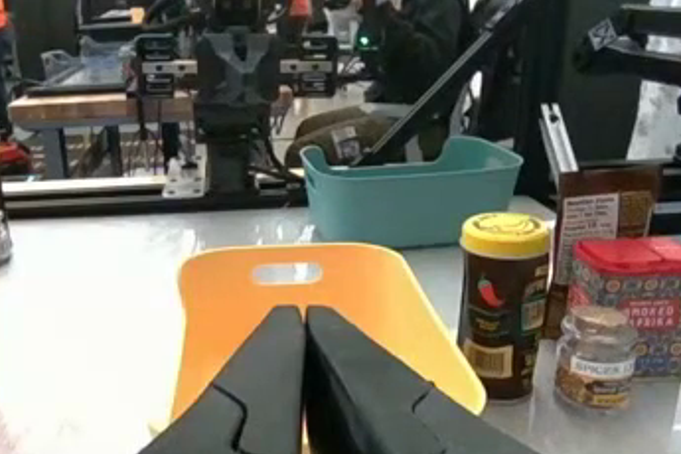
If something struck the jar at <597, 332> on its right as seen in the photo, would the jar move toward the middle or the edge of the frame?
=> The middle
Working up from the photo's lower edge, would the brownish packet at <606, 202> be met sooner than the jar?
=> No
